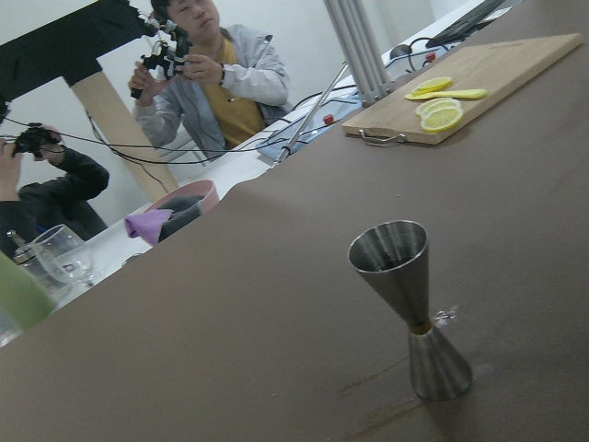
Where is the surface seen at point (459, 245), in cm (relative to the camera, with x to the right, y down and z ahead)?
(15.4, 2.1, 39.9)

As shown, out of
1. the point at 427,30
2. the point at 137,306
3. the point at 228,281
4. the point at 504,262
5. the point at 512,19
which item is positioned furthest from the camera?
the point at 427,30

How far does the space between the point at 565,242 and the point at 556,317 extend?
0.269 feet

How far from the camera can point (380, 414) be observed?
0.290m

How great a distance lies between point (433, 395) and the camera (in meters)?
0.280

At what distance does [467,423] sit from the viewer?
0.260 metres

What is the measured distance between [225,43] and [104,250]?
896 millimetres

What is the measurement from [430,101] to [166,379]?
1.796 ft

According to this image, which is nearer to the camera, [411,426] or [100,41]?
[411,426]

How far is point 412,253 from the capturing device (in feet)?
0.823

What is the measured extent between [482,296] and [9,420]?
0.516 metres

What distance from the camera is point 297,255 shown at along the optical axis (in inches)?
19.94

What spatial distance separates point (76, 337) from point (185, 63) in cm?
99.2

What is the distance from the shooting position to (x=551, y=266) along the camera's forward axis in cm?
33.1

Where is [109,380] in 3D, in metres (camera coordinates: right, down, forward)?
(-0.198, 0.169, 0.458)

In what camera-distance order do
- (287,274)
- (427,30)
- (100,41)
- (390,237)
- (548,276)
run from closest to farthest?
1. (390,237)
2. (548,276)
3. (287,274)
4. (100,41)
5. (427,30)

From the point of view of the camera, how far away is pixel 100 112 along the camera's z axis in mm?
1176

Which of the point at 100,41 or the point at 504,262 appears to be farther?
the point at 100,41

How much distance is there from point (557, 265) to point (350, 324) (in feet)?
0.557

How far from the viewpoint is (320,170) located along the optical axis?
0.690 m

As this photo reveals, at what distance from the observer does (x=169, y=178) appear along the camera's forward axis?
1.287m

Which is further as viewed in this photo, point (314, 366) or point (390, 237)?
point (314, 366)

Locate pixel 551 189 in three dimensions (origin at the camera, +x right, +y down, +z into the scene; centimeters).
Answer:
(24.6, -3.3, 40.9)
